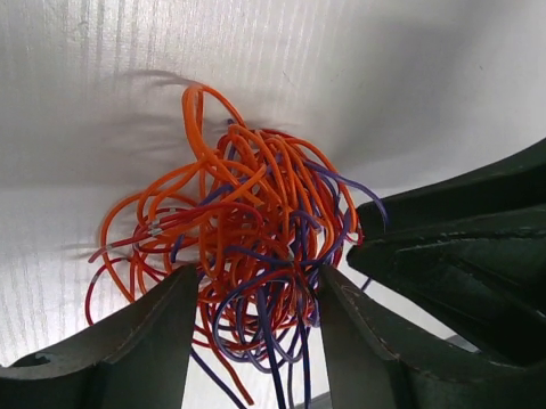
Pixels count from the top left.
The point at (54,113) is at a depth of 128 mm.
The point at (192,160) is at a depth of 160 mm.
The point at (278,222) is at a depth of 153 mm.
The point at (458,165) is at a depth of 264 mm.
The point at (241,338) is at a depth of 154 mm.
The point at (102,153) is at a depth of 141 mm.
